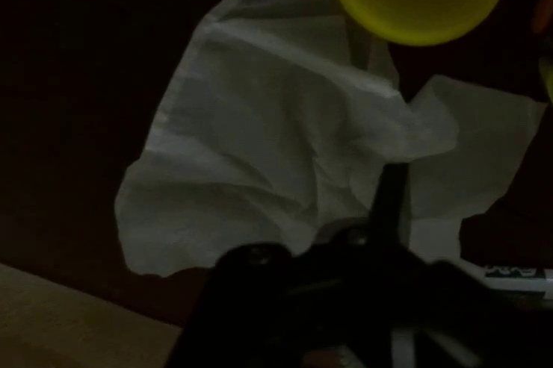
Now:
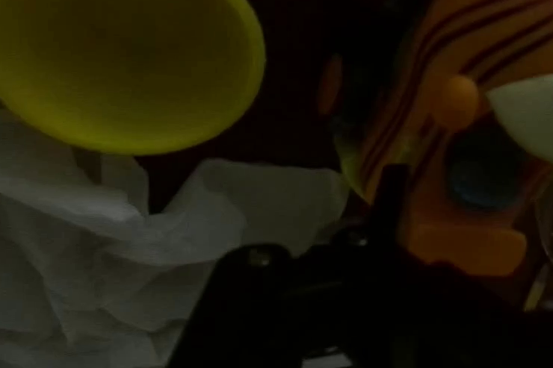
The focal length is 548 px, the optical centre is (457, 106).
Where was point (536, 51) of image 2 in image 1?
out of view
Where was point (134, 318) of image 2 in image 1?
[368, 201]
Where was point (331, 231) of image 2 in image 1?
[521, 154]
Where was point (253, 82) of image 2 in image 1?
out of view
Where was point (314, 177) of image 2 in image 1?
[515, 101]
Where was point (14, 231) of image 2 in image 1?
[303, 111]
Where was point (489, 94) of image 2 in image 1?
out of view
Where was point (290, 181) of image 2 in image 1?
[495, 102]
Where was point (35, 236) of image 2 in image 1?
[315, 118]
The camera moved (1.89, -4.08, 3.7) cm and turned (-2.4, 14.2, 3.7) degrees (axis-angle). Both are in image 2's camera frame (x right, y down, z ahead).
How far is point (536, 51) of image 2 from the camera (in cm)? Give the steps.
Match in image 1: out of view, so can't triangulate
Depth by eye ≈ 14.5 cm
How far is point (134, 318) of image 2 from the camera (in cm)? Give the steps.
Match in image 1: (368, 201)
Lens distortion: small
Without the rotation = (368, 201) rotated by (2.4, -14.2, -3.7) degrees = (227, 194)
Disparity in y = 194 - 318 = -124 px
Pixels from centre = 194 - 106 = 88 px
Depth = (focal length · move down - pixels from centre · move ahead) / disparity = (548 · (-4.08) - 88 · 3.7) / (-124) = (-2235.84 - 325.6) / (-124) = -2561.44 / (-124) = 20.7 cm
